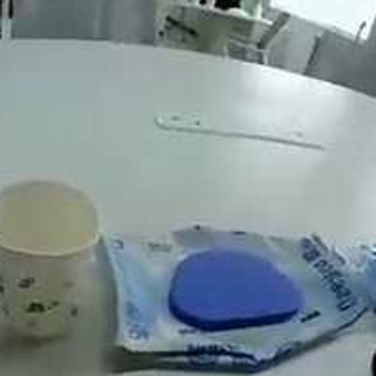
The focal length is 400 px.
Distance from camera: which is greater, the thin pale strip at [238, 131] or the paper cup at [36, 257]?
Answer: the thin pale strip
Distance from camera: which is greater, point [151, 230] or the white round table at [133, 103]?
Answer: the white round table at [133, 103]
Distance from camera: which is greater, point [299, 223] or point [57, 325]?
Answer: point [299, 223]
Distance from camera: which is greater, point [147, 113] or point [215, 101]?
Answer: point [215, 101]
